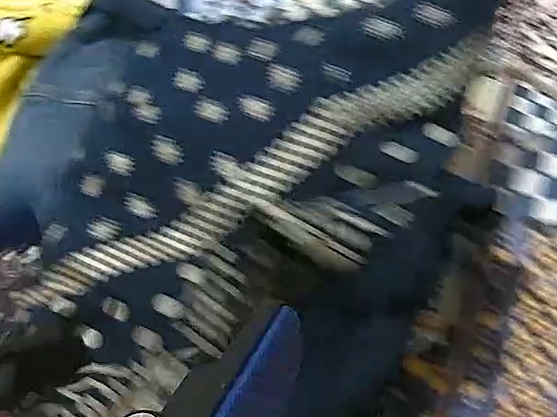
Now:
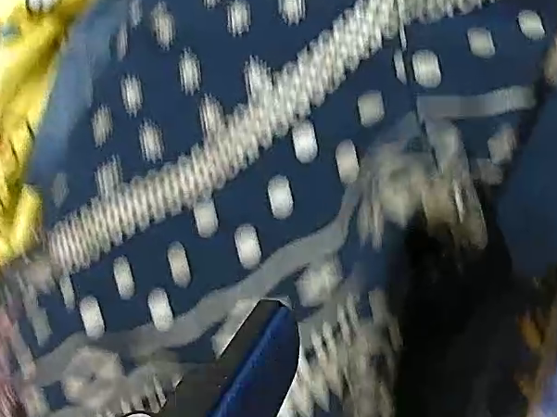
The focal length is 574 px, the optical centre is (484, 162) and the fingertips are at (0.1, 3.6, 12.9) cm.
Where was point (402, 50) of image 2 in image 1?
[340, 158]
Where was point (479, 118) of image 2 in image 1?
[400, 205]
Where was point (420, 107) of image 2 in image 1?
[355, 197]
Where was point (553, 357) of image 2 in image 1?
[447, 396]
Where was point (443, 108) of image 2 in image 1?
[373, 198]
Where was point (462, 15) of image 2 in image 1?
[387, 127]
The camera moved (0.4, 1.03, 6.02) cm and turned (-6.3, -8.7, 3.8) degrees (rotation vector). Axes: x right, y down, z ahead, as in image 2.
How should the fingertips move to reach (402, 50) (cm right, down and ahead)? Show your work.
Match in image 1: (340, 158)
Lens distortion: small
Without the rotation = (340, 158) rotated by (6.3, 8.7, -3.8) degrees = (427, 102)
Disparity in y = 102 - 50 = 52 px
Pixels from centre = 102 - 162 = -60 px
Depth = (focal length * move down - pixels from centre * move ahead) / disparity = (574 * 1.03 - (-60) * 6.02) / 52 = (591.22 - (-361.2)) / 52 = 952.42 / 52 = 18.3 cm
Right of the camera = (x - centre x) * depth / focal length = (402 - 484) * 18.3 / 574 = -2.6 cm
Down from the camera = (y - centre y) * depth / focal length = (50 - 162) * 18.3 / 574 = -3.6 cm
From the fingertips = (right, down, depth) - fingertips = (-2.6, -3.6, 18.3) - (0.1, 3.6, 12.9) = (-2.7, -7.2, 5.4) cm
Between the fingers? no
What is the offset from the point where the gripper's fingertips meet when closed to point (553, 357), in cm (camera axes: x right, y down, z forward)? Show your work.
Match in image 1: (447, 396)
Lens distortion: too large to triangulate
Estimated depth: about 18.2 cm
Right of the camera: about 2.3 cm
Down from the camera: about 6.5 cm
From the fingertips = (right, down, depth) - fingertips = (2.3, 6.5, 18.2) - (0.1, 3.6, 12.9) = (2.2, 2.9, 5.3) cm
Between the fingers? no
